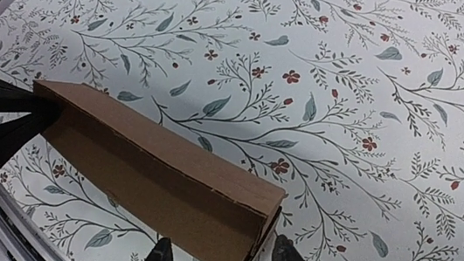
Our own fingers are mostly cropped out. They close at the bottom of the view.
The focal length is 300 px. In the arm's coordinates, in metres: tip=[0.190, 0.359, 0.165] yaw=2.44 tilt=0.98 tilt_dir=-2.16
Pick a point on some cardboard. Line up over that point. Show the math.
Cardboard: pixel (218, 210)
Going straight down, the gripper lands at: (241, 251)
Gap right in the picture ≈ -0.013 m
Gap up in the picture ≈ 0.025 m
Picture right, in the arm's axes = (cos(yaw), sin(yaw)) = (cos(2.44), sin(2.44)) = (-0.764, 0.645)
Picture up, in the arm's axes = (-sin(yaw), cos(yaw)) = (-0.645, -0.764)
Move = gap right · picture right + gap up · picture up = -0.013 · (-0.764, 0.645) + 0.025 · (-0.645, -0.764) = (-0.006, -0.027) m
Target = tip + move = (0.190, 0.359) + (-0.006, -0.027) = (0.184, 0.332) m
Length of the move = √((-0.006)² + (-0.027)²) = 0.028 m
Already lined up (within 0.02 m)? 0.028 ≥ 0.02, so no
